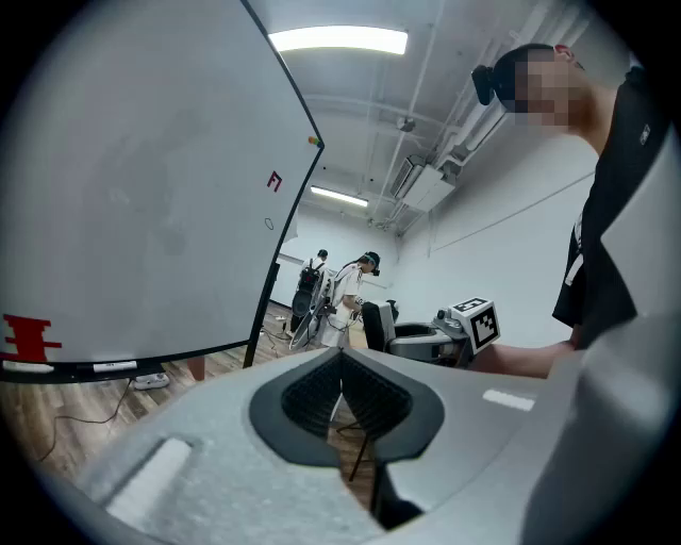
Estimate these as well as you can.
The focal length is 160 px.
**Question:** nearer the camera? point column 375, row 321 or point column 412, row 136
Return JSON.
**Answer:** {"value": "point column 375, row 321"}

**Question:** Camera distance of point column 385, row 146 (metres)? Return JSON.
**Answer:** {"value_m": 2.24}

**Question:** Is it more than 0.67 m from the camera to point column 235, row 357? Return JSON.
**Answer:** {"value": true}

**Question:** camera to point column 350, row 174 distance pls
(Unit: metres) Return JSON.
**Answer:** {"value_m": 3.26}

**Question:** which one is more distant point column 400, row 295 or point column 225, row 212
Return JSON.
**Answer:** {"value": "point column 400, row 295"}

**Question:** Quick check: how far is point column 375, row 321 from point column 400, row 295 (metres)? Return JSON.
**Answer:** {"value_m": 3.78}

